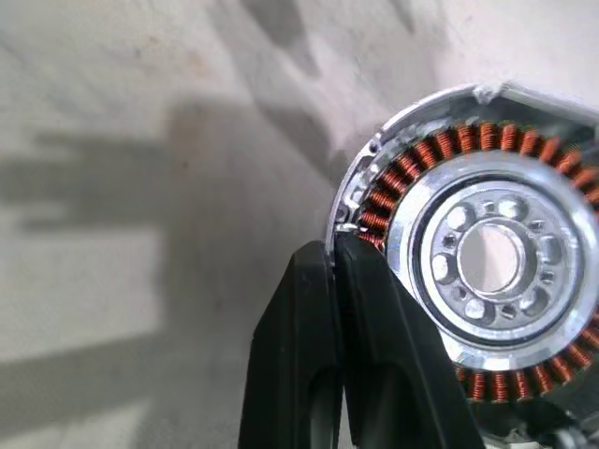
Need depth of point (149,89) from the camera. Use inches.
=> 4.0 in
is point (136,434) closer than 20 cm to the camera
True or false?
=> True
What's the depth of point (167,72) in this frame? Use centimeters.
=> 10.5 cm
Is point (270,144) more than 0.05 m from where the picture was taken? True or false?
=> True
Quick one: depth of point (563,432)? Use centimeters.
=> 9.0 cm
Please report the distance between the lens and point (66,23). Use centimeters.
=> 9.3 cm
